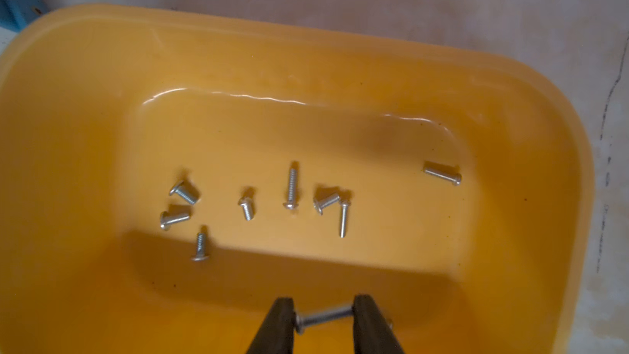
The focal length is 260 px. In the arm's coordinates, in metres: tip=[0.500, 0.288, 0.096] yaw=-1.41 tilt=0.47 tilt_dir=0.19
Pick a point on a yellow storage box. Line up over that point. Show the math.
Yellow storage box: pixel (68, 33)
Going straight down, the gripper lands at: (322, 254)
Gap right in the picture ~ -0.102 m
Gap up in the picture ~ 0.101 m
Picture right, in the arm's axes = (cos(yaw), sin(yaw)) = (cos(-1.41), sin(-1.41)) = (0.160, -0.987)
Picture up, in the arm's axes = (-sin(yaw), cos(yaw)) = (0.987, 0.160)
Move = gap right * picture right + gap up * picture up = -0.102 * (0.160, -0.987) + 0.101 * (0.987, 0.160) = (0.083, 0.117) m
Goal = tip + move = (0.500, 0.288) + (0.083, 0.117) = (0.583, 0.405) m
Distance to move = sqrt(0.083**2 + 0.117**2) = 0.143 m
Already lined up (within 0.02 m)? 0.143 >= 0.02, so no
